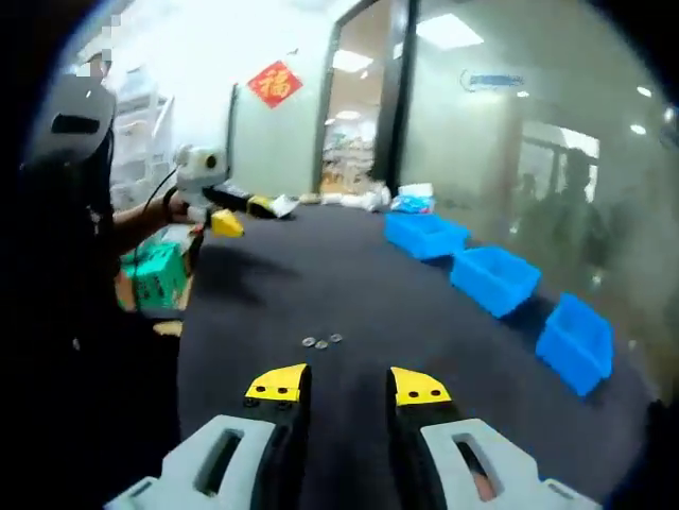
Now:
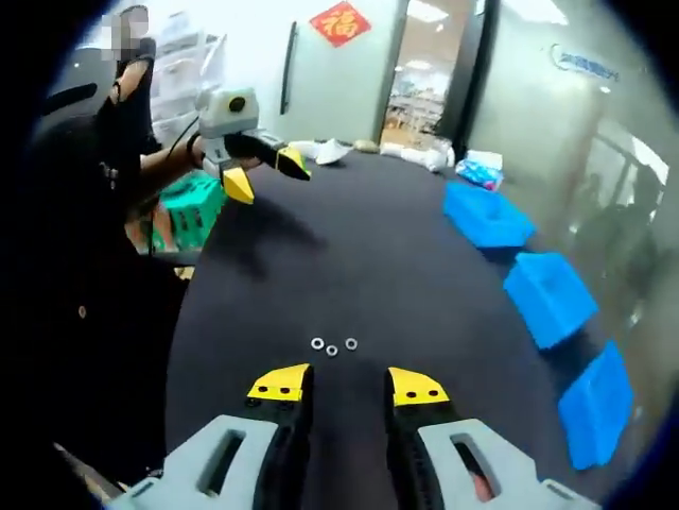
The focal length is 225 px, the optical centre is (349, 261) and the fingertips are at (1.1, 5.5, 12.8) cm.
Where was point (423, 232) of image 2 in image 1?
[373, 256]
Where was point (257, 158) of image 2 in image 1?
[229, 208]
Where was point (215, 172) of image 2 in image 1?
[202, 216]
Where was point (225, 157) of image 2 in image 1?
[208, 204]
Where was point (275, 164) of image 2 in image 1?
[247, 211]
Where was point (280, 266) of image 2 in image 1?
[264, 294]
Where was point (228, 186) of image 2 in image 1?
[218, 226]
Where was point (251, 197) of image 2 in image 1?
[241, 232]
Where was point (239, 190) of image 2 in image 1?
[229, 228]
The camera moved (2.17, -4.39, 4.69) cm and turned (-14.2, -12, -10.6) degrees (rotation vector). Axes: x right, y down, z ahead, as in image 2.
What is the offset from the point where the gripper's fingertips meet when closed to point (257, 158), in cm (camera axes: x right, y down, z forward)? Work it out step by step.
Same point in image 1: (229, 208)
Lens distortion: too large to triangulate
Depth ≈ 25.8 cm
Right of the camera ≈ -12.3 cm
Down from the camera ≈ -13.7 cm
From the fingertips = (right, down, depth) − fingertips = (-12.3, -13.7, 25.8) − (1.1, 5.5, 12.8) = (-13.4, -19.2, 13.0) cm
Is that point where the fingertips would close? no
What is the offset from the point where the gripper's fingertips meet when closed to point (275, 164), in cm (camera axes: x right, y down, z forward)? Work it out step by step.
Same point in image 1: (247, 211)
Lens distortion: too large to triangulate
Depth ≈ 24.7 cm
Right of the camera ≈ -9.2 cm
Down from the camera ≈ -12.0 cm
From the fingertips = (right, down, depth) − fingertips = (-9.2, -12.0, 24.7) − (1.1, 5.5, 12.8) = (-10.3, -17.5, 11.9) cm
Is that point where the fingertips would close? no
